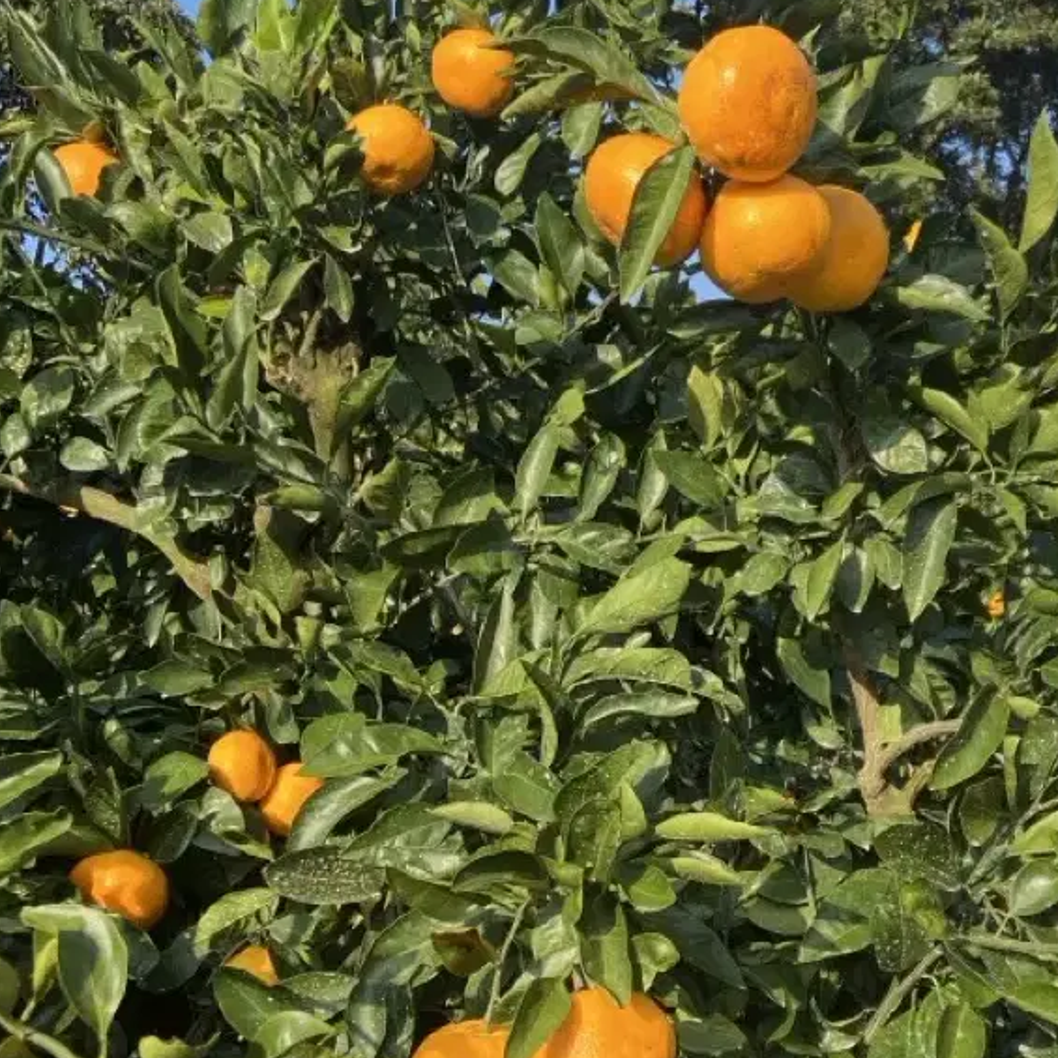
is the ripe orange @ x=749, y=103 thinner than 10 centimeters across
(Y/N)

Y

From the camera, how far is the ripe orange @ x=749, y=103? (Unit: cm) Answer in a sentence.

The range from the camera to the ripe orange @ x=749, y=103 is 103.8 centimeters.

